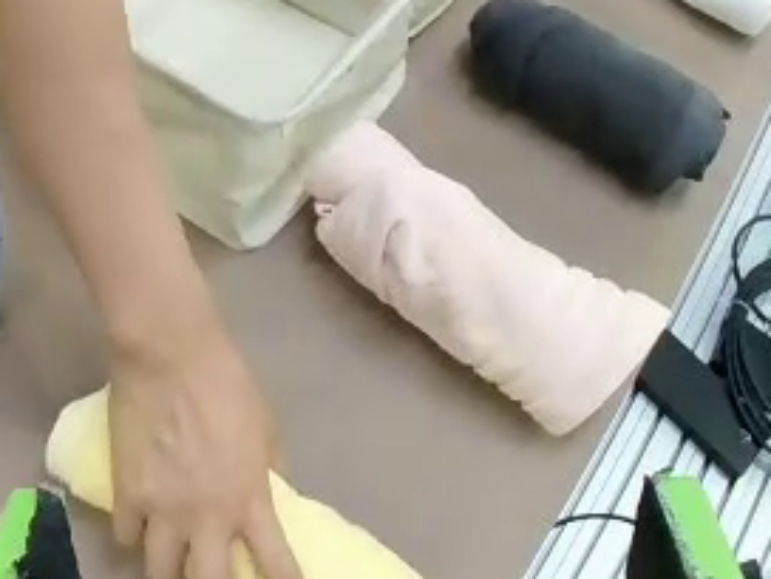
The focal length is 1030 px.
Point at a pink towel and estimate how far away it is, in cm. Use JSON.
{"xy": [531, 319], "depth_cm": 61.5}
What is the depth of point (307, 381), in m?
0.649
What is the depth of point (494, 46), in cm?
75.4
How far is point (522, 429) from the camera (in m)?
0.663
